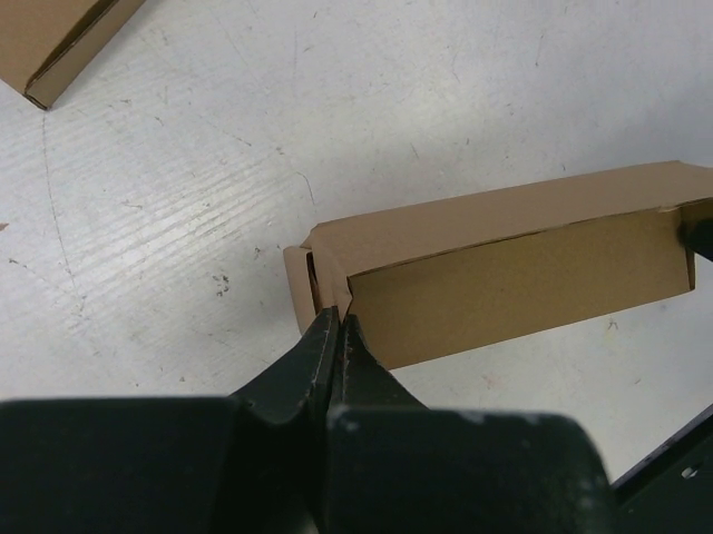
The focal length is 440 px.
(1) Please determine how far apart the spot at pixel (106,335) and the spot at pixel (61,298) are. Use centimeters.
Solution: 2.8
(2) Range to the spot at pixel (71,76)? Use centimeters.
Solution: 21.2
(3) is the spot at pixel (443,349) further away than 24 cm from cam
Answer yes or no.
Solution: no
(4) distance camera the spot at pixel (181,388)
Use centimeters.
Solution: 24.0
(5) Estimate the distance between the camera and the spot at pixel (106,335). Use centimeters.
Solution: 22.9
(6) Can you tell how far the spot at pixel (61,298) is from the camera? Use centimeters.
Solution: 22.3
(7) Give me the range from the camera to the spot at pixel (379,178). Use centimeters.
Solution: 25.9
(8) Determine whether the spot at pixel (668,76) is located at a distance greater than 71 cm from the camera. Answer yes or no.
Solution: no
